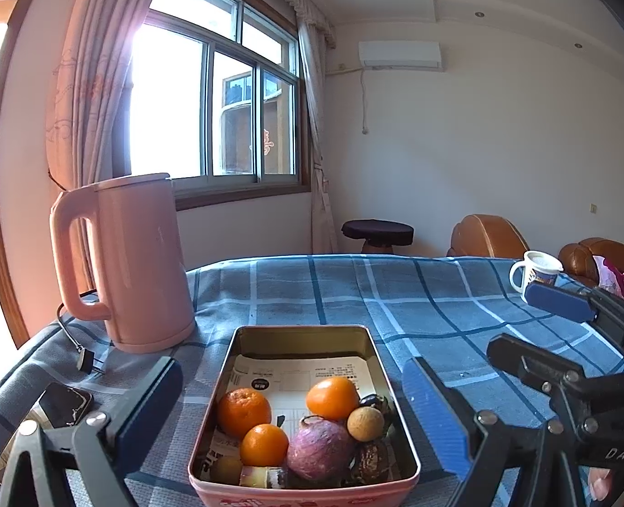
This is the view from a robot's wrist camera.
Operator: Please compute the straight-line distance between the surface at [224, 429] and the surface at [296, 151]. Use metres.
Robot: 2.38 m
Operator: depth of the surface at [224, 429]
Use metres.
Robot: 0.18 m
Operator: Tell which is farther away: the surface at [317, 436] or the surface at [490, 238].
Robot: the surface at [490, 238]
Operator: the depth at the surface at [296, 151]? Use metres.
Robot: 2.33 m
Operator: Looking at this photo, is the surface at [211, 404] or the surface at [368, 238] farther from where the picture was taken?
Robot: the surface at [368, 238]
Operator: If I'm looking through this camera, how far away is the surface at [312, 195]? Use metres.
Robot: 2.54 m
